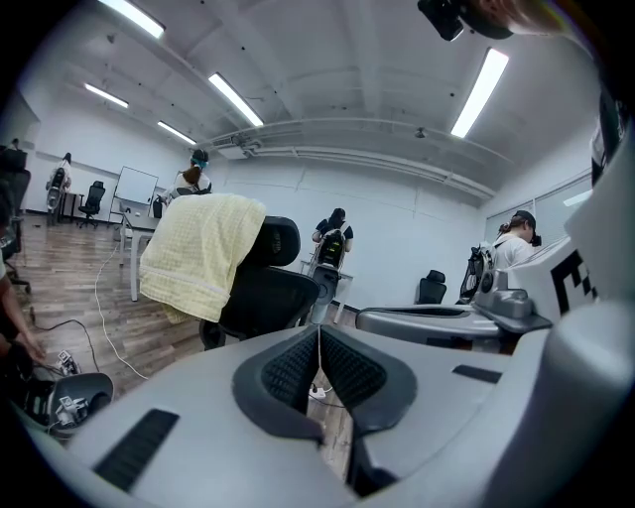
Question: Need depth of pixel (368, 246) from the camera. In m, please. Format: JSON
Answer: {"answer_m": 2.6}

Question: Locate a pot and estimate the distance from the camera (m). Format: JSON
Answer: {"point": null, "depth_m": null}

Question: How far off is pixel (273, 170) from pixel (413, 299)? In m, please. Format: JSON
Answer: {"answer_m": 4.1}

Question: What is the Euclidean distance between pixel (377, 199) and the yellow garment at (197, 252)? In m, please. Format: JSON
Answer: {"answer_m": 2.9}

